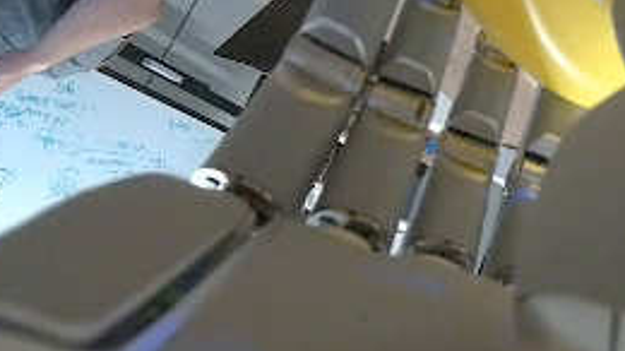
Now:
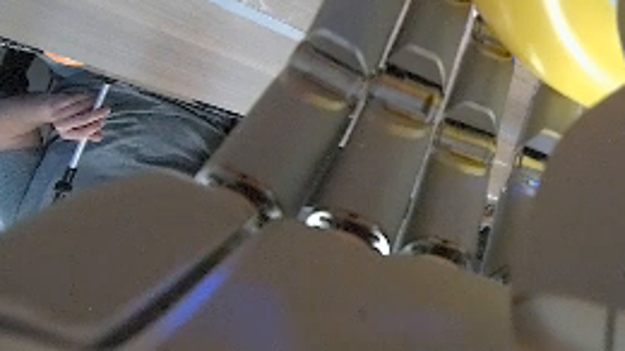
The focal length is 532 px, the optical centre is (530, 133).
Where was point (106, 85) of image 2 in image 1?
out of view
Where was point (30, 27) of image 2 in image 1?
out of view
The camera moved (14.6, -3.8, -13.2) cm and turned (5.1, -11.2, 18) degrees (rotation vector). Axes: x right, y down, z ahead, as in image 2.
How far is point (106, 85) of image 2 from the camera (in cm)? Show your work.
Match in image 1: out of view, so can't triangulate
Estimated depth: about 118.8 cm
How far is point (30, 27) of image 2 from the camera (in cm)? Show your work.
Match in image 1: out of view, so can't triangulate
Estimated depth: about 40.7 cm
